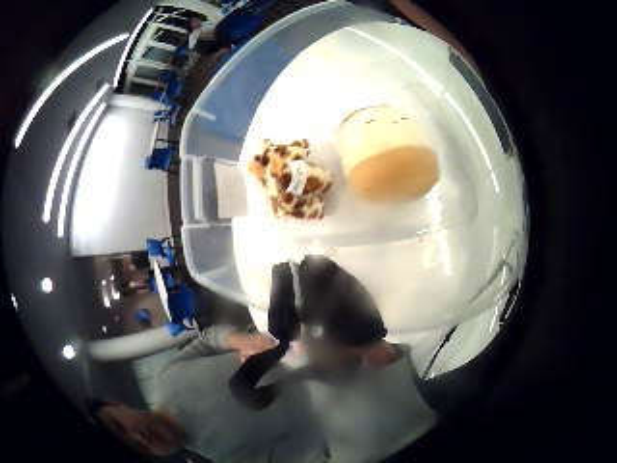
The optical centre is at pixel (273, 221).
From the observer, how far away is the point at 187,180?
0.733 feet

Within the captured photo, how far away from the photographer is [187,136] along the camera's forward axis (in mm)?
224

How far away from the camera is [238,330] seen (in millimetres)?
454

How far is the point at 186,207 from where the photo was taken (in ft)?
0.71

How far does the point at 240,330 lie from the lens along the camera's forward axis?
453mm
